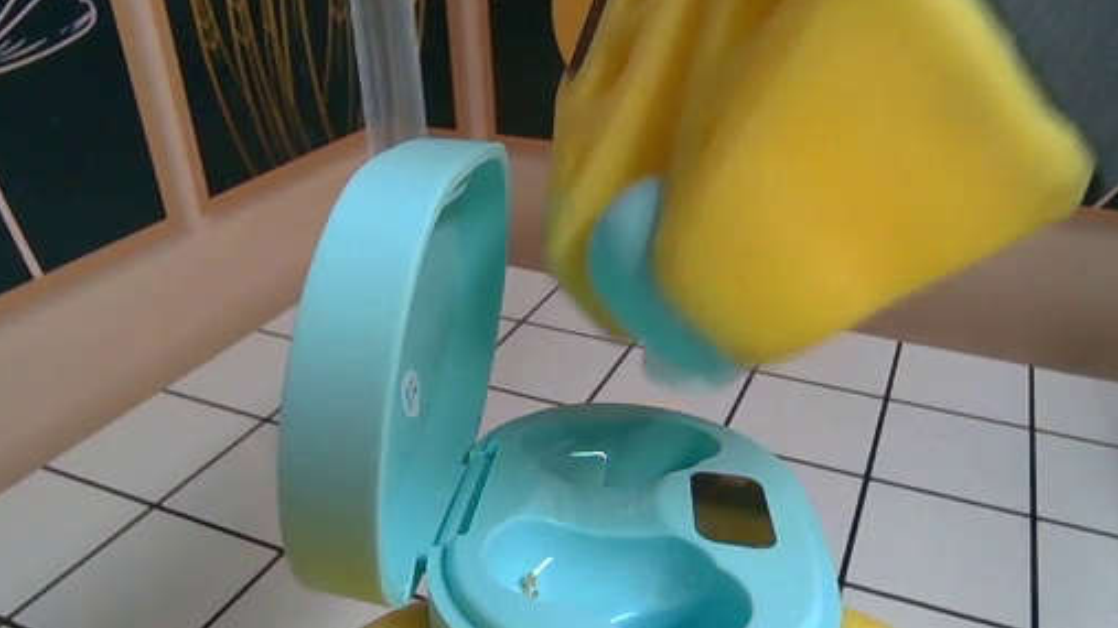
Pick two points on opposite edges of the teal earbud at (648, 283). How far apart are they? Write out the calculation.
Physical size ≈ 2.0 cm
Endpoints: (612, 204), (694, 382)
Apparent size = sqrt((694 - 612)^2 + (382 - 204)^2) = 196 px
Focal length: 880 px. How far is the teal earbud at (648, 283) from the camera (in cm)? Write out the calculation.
Depth = focal length * physical size / apparent size = 880 * 2.0 / 196 = 9.0 cm
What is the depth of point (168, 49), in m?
0.617
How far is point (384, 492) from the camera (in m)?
0.080
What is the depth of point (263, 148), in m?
0.723
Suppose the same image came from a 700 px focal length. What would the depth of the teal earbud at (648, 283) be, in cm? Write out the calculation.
Depth = focal length * physical size / apparent size = 700 * 2.0 / 196 = 7.1 cm
